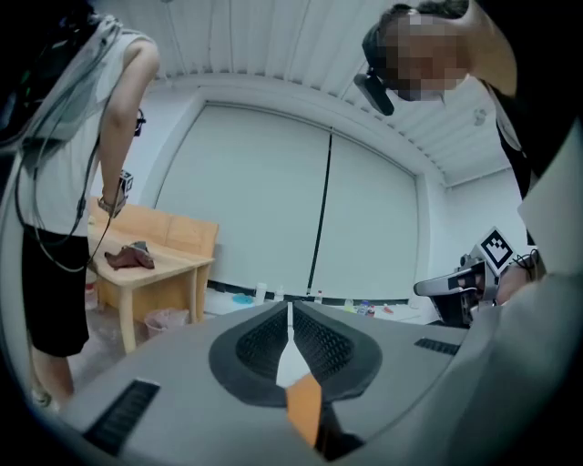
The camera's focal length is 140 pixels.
### Checking: how far is point column 232, row 151 from my camera right now (m)? Leave out the unit.
1.28

### Identify the one closer to the camera: point column 224, row 153 or point column 178, row 255.
point column 178, row 255

### I need to know: is point column 273, row 207 over 2.2 m from the camera?
no

### Calculate the distance from point column 286, row 227 to point column 178, row 255. Answer in m. Leave out the unit.
0.92

### Work out how far point column 269, row 208 is from the camera's viewpoint. Answer in m. Leave out the unit.
1.31

### Which one is less deep in the scene, point column 415, row 224 or point column 286, row 227?
point column 286, row 227

